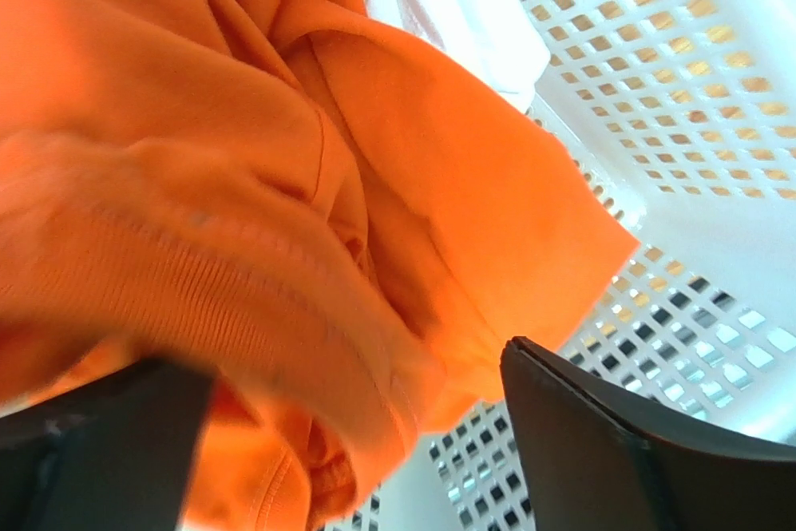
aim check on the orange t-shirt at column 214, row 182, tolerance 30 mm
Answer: No.
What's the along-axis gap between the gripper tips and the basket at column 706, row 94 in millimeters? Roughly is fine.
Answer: Around 85 mm.
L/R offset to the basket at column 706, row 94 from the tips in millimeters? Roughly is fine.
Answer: 124 mm to the right.
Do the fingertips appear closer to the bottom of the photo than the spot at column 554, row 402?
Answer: No.
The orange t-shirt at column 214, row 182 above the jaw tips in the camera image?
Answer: Yes.
